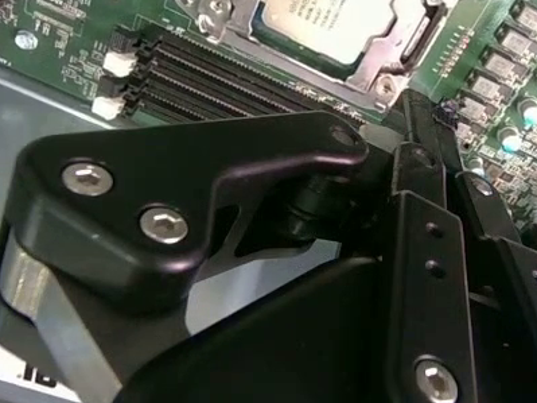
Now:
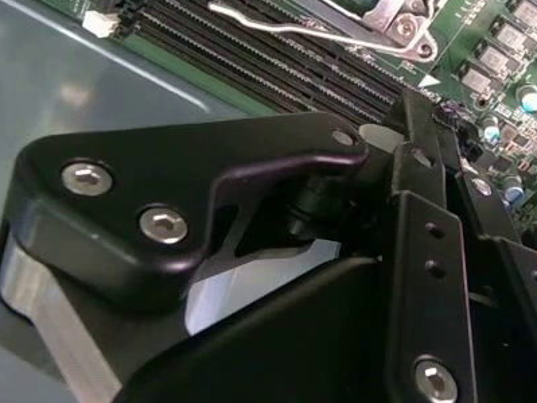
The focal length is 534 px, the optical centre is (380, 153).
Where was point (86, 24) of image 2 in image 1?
[95, 109]
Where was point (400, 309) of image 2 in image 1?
on the gripper
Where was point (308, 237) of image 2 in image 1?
on the gripper
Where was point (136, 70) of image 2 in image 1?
hidden
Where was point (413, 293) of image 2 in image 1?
on the gripper
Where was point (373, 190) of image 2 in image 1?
on the gripper
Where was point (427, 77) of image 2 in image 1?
hidden
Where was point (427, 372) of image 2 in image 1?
on the gripper
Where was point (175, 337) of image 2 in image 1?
on the gripper
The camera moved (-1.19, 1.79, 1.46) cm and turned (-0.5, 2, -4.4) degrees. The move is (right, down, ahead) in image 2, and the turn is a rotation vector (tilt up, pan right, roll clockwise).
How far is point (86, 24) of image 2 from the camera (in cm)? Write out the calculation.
In image 1: (95, 109)
Lens distortion: small
Corrected for the turn = (95, 109) rotated by (0.5, -2, 4.4) degrees = (75, 80)
Shift in y = 80 − 24 = 56 px
Pixels from centre = 80 − 153 = -73 px
Depth = (focal length × move down − pixels from centre × move ahead) ÷ shift = (534 × 1.79 − (-73) × 1.46) ÷ 56 = (955.86 − (-106.58)) ÷ 56 = 1062.44 ÷ 56 = 19.0 cm
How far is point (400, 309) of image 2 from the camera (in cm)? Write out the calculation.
In image 1: it moves with the camera, so can't triangulate
Depth by eye ≈ 7.2 cm
